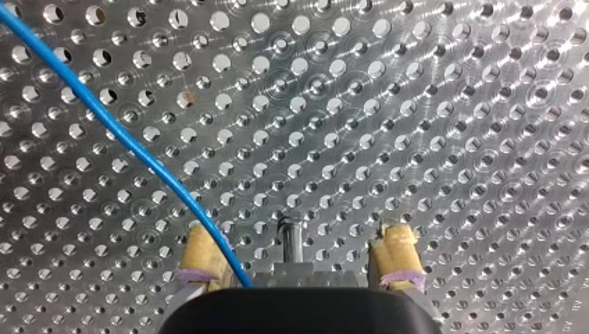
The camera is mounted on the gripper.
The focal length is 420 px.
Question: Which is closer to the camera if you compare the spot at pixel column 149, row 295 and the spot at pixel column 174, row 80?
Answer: the spot at pixel column 174, row 80

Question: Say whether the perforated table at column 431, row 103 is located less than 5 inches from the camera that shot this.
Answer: no

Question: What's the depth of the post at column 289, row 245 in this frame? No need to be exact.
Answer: 9 inches

